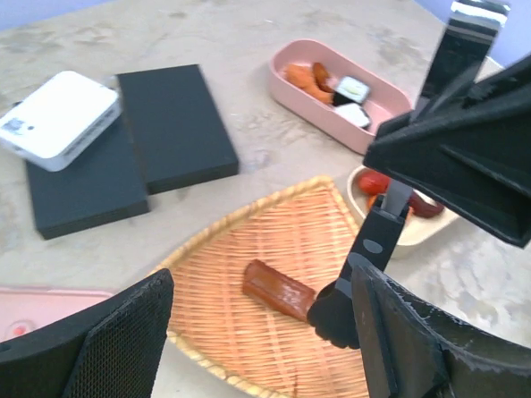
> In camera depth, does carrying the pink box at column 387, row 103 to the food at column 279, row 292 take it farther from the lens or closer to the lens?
Closer.
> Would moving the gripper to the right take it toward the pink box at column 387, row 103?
Yes.
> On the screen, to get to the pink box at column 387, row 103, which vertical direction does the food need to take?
Up.
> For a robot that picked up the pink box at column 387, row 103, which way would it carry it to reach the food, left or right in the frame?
Left.
